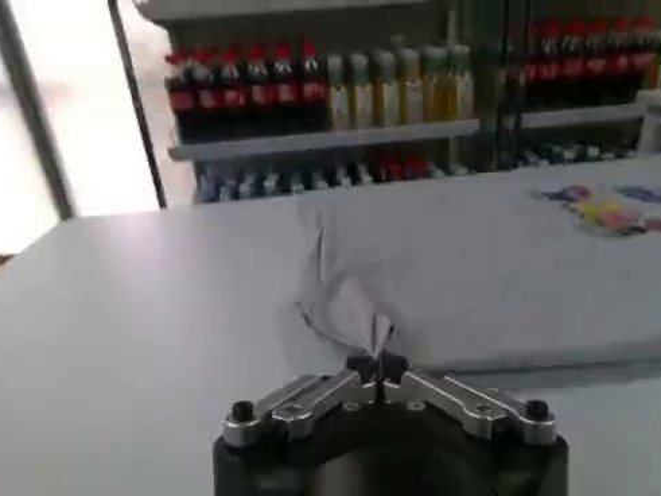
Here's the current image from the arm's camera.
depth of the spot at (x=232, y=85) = 1.2 m
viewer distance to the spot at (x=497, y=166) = 1.3 m
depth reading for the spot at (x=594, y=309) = 0.3 m
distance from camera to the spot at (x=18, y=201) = 2.0 m
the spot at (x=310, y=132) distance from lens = 1.3 m
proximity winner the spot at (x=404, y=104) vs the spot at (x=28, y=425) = the spot at (x=28, y=425)
